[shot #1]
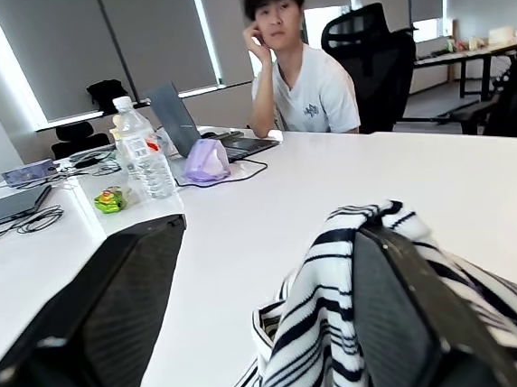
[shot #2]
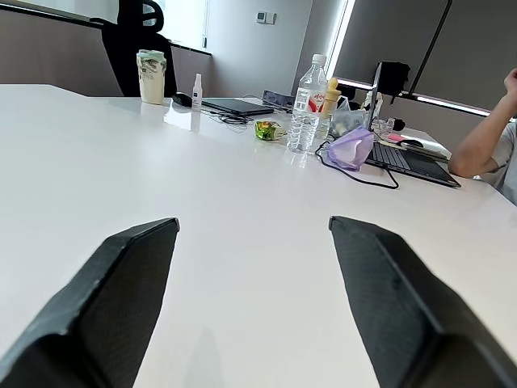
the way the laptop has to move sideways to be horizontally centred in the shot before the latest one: right.
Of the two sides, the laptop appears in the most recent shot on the right.
